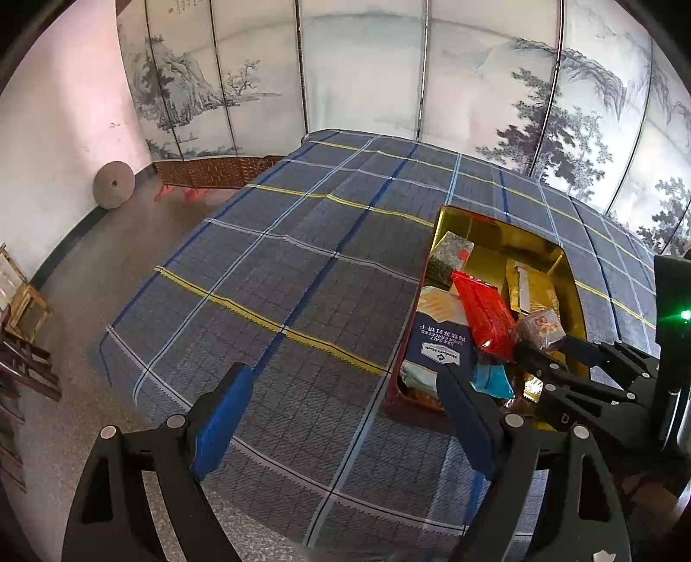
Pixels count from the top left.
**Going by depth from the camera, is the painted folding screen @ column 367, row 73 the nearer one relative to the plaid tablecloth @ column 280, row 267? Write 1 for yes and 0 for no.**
0

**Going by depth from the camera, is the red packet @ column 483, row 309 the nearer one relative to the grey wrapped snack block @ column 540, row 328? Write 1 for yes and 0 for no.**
0

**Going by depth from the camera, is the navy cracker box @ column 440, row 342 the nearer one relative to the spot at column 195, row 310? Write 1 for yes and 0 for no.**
1

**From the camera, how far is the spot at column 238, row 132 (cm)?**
Approx. 116.8 cm

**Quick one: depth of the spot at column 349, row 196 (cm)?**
Approx. 38.5 cm

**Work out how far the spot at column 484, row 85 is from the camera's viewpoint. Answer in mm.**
Approx. 643 mm

